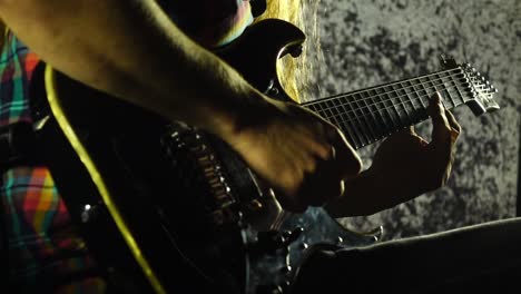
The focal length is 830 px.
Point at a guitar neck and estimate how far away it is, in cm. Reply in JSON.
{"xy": [390, 105], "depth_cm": 116.3}
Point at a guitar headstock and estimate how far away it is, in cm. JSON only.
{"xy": [474, 88], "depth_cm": 129.4}
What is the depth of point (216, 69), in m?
0.867
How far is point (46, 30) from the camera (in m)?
0.808
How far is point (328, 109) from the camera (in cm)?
106.7
